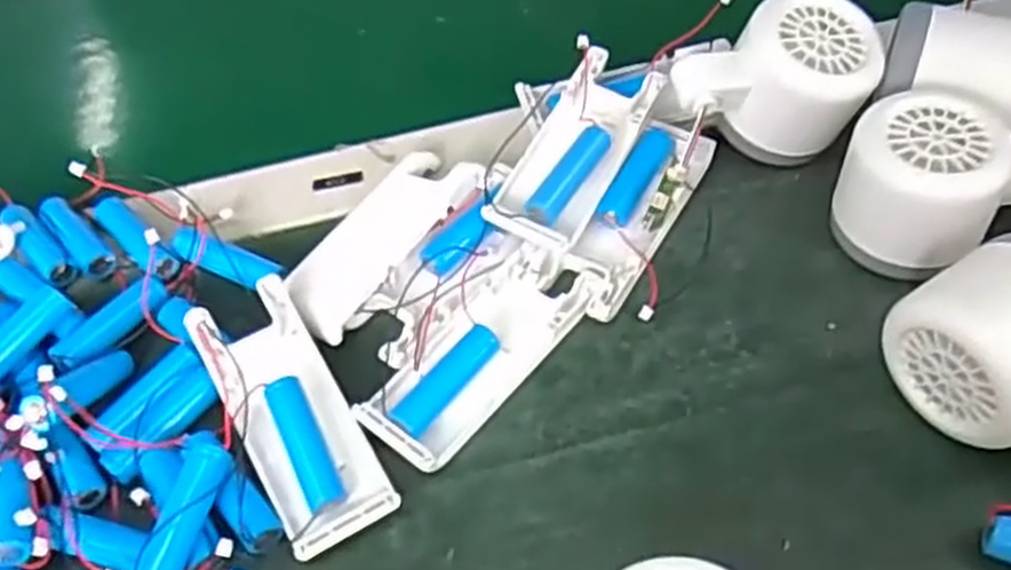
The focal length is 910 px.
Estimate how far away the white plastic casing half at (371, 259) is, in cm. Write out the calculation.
Endpoints: (474, 163), (318, 338)
Real span ≈ 9.9 cm
Span in pixels = sqrt((474 - 318)^2 + (338 - 163)^2) = 234 px
Distance from the camera = focal length * real span / span in pixels = 910 * 9.9 / 234 = 38.5 cm
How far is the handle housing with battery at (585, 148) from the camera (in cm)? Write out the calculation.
Endpoints: (655, 70), (542, 245)
Real span ≈ 9.1 cm
Span in pixels = sqrt((655 - 542)^2 + (245 - 70)^2) = 208 px
Distance from the camera = focal length * real span / span in pixels = 910 * 9.1 / 208 = 39.8 cm
